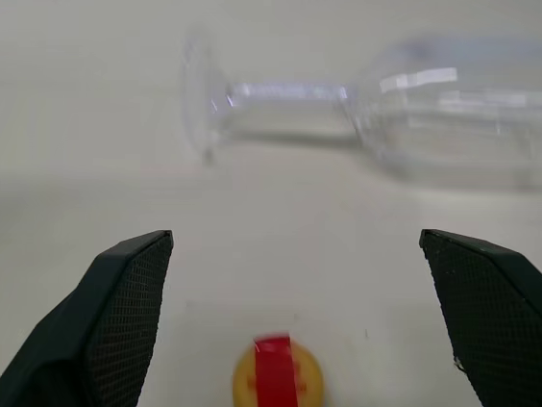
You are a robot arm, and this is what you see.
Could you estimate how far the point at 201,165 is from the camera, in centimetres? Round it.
22 cm
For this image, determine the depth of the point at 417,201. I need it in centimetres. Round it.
20 cm
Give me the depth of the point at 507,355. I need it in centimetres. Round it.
7 cm
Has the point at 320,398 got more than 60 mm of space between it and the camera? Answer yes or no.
yes
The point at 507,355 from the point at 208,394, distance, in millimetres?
99 mm
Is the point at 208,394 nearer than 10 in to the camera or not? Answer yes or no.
yes
